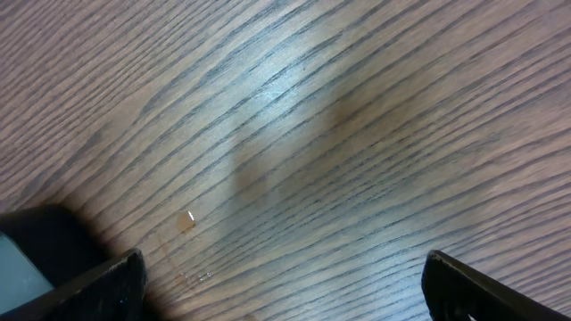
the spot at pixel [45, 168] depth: 7.3 inches
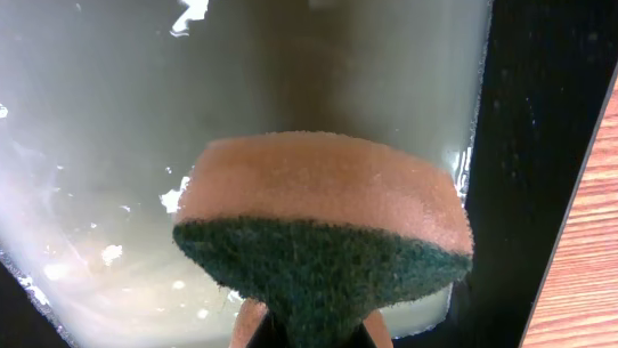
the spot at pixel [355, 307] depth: 2.7 inches
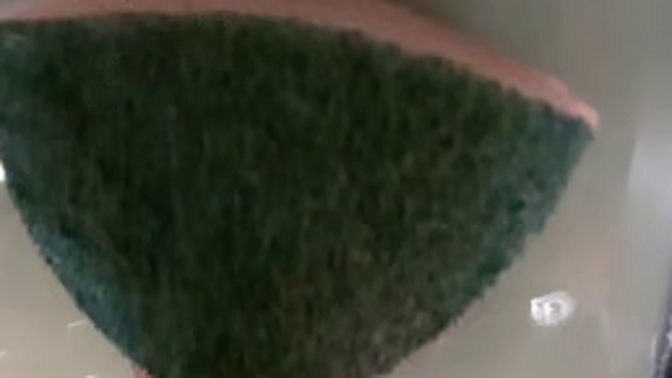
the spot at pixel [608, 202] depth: 5.6 inches
